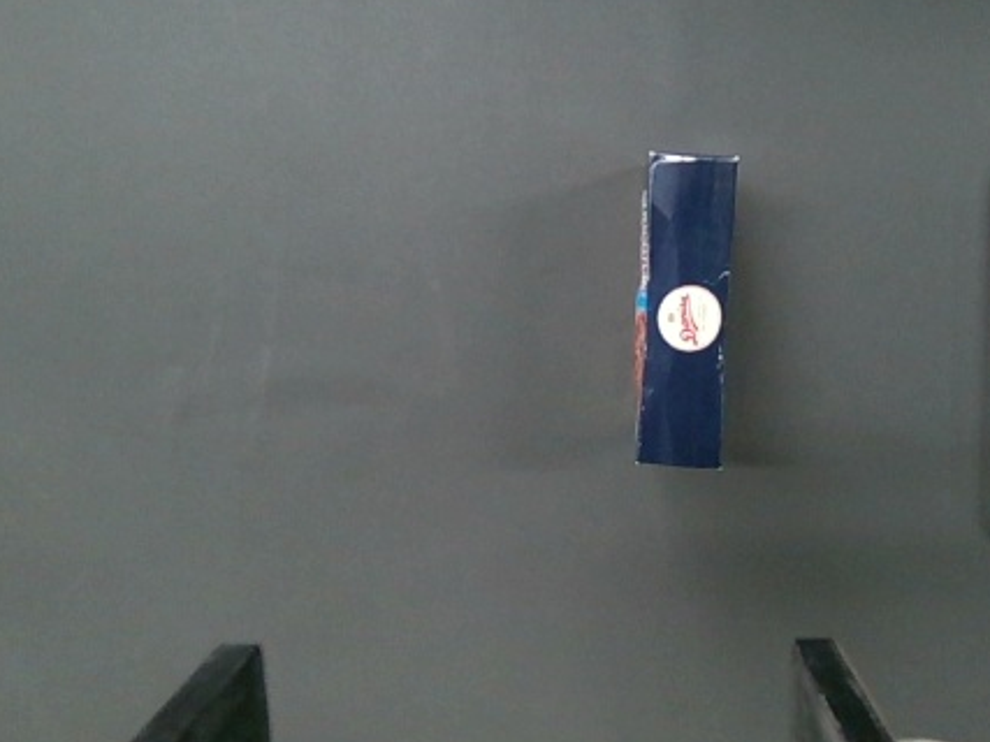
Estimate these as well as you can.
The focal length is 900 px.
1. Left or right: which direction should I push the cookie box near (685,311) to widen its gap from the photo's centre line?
right
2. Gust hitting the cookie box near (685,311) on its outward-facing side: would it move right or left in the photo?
left
